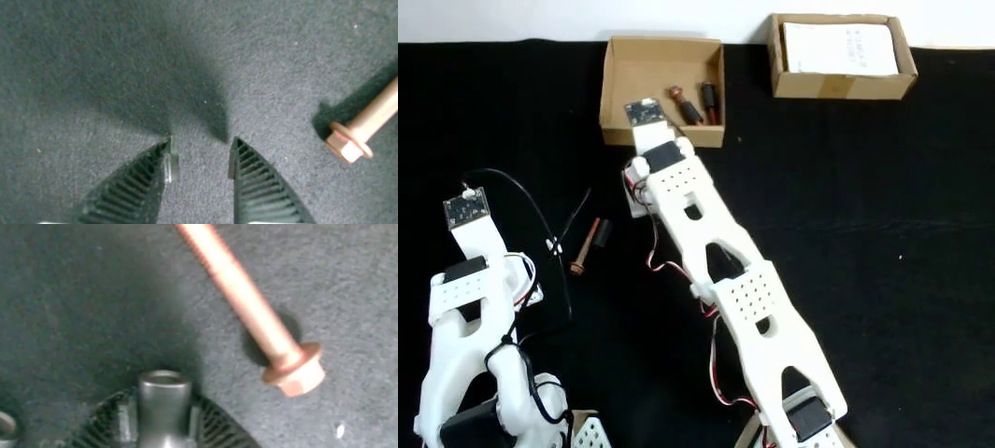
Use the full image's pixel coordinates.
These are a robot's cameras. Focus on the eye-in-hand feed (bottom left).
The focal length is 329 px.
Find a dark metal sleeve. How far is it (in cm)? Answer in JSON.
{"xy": [165, 428], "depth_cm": 11.5}
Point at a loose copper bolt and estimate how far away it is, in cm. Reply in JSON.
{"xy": [234, 285], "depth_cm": 10.6}
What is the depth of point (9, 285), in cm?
11.8
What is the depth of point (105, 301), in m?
0.117
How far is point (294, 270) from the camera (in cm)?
11.1
